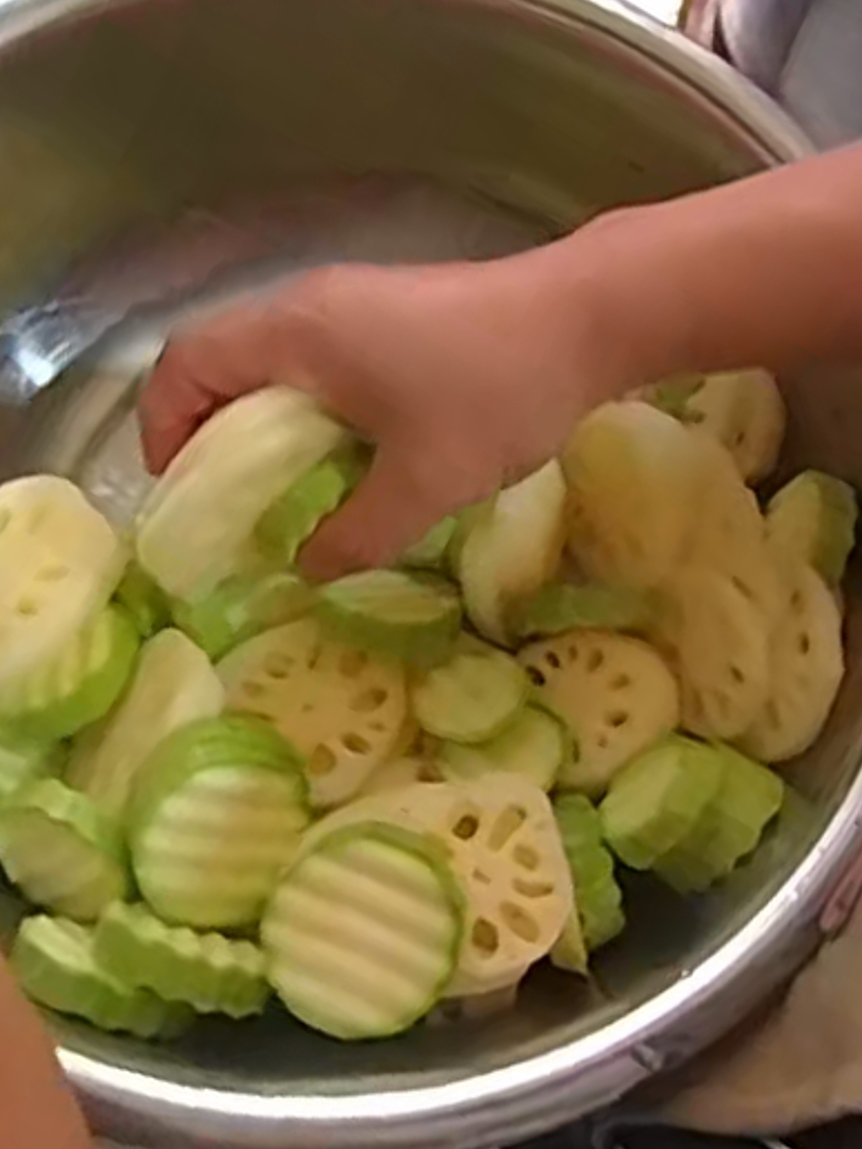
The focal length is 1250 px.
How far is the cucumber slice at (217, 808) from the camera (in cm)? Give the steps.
Endpoints: (226, 712), (225, 932)
Actual size: about 6.4 cm
Size in the image = sqrt((226 - 225)^2 + (932 - 712)^2) = 220 px
Distance = focal length * actual size / size in the image = 1250 * 6.4 / 220 = 36.4 cm
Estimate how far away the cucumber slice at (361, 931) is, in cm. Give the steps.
Endpoints: (361, 821), (361, 1040)
Actual size: about 6.0 cm
Size in the image = 1040 - 821 = 219 px
Distance = focal length * actual size / size in the image = 1250 * 6.0 / 219 = 34.2 cm
